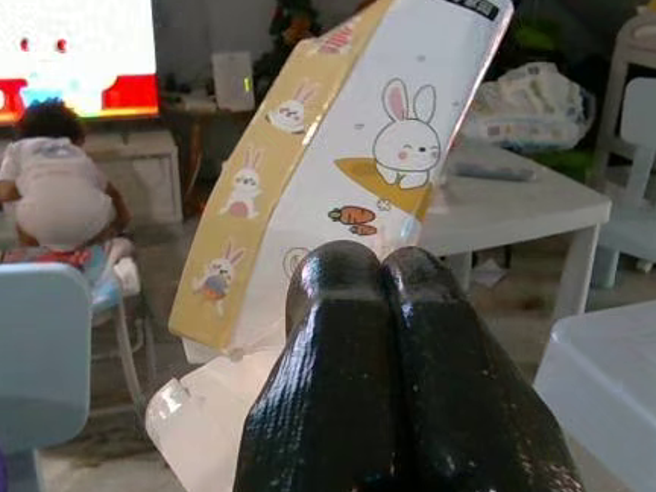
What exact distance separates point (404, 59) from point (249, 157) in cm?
4.4

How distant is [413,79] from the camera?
5.40 inches

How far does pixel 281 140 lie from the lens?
0.473 feet

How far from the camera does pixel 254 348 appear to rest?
14.1cm

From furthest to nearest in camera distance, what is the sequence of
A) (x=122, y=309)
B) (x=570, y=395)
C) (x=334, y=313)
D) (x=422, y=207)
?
(x=122, y=309), (x=570, y=395), (x=422, y=207), (x=334, y=313)

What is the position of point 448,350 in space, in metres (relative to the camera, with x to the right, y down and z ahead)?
(0.013, 0.011, 0.069)

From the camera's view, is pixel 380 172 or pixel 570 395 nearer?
pixel 380 172

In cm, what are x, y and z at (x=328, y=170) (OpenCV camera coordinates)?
(0.0, -1.7, 13.8)

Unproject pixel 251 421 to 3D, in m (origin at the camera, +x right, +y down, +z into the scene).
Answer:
(-0.008, 0.018, 0.066)

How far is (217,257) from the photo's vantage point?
0.15m

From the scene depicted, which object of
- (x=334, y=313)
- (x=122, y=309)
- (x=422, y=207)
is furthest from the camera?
(x=122, y=309)

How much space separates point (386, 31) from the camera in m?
0.14

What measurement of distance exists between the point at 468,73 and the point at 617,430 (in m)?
0.21

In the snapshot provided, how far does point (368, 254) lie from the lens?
110mm

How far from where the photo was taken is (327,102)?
0.14m

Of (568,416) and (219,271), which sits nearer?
(219,271)

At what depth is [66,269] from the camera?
592mm

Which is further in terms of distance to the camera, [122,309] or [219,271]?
[122,309]

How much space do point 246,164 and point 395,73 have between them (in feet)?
0.14

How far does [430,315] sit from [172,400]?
8.8 centimetres

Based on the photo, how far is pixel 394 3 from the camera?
140mm

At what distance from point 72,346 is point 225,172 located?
513 millimetres
